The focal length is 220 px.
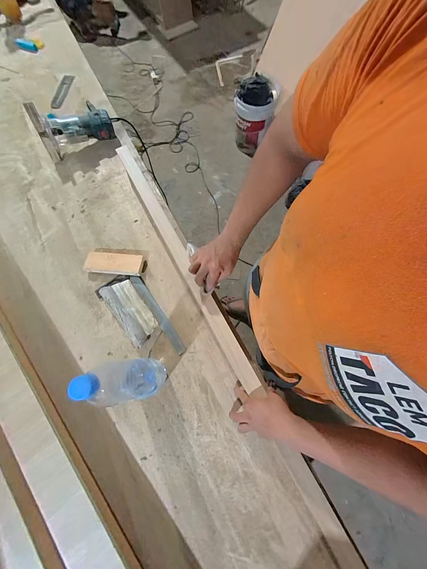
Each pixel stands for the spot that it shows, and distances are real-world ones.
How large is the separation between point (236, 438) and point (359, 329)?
0.500 meters

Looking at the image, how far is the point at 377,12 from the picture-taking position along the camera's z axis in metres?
0.197

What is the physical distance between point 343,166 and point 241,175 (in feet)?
5.870

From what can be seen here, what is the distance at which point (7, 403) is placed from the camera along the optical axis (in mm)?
522

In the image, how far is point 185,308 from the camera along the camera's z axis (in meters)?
0.663

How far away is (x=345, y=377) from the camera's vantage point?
0.211 m

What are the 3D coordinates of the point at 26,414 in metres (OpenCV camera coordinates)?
(-0.437, 0.307, 0.512)

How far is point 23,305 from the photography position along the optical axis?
65.0cm

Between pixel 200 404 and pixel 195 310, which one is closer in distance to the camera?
pixel 200 404

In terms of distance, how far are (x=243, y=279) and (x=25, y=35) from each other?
5.145 ft

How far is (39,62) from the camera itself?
3.486ft

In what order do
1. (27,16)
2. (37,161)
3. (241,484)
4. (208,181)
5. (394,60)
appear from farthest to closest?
(208,181)
(27,16)
(37,161)
(241,484)
(394,60)

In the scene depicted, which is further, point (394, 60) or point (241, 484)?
point (241, 484)

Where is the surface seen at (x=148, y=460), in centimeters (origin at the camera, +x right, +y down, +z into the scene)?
(-16.0, 43.6, 52.8)

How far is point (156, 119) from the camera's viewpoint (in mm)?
2155

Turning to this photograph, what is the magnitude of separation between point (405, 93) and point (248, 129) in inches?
72.81

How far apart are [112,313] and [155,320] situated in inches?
5.14

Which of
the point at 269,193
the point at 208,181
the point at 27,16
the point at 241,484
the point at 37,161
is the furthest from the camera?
the point at 208,181

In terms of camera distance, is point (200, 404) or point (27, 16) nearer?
point (200, 404)

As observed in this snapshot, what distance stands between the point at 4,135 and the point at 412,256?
1.335 m

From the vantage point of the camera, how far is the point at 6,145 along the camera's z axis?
0.899m

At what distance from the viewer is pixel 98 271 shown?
692 mm

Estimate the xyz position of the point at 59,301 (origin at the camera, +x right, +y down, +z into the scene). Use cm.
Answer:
(-45.8, 5.3, 67.1)
